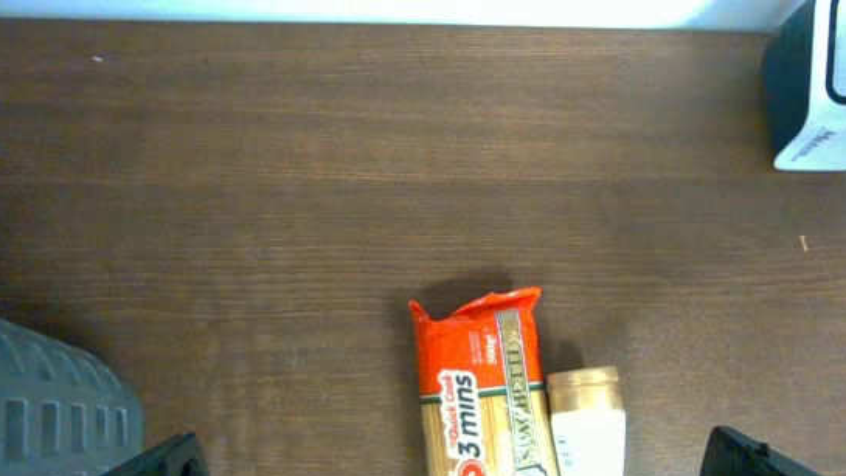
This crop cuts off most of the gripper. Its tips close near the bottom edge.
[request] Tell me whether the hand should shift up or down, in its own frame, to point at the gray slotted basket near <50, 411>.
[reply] Shift down.
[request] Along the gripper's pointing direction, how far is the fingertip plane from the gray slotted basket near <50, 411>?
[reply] Estimated 11.0 centimetres.
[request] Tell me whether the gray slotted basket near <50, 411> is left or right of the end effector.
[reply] Confirmed: left.
